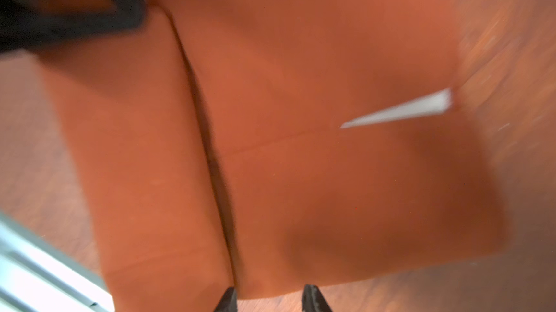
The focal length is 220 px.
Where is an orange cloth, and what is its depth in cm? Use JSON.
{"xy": [365, 202], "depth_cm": 16.1}
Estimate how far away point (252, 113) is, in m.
0.15
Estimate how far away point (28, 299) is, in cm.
15.7
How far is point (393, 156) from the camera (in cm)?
15.9
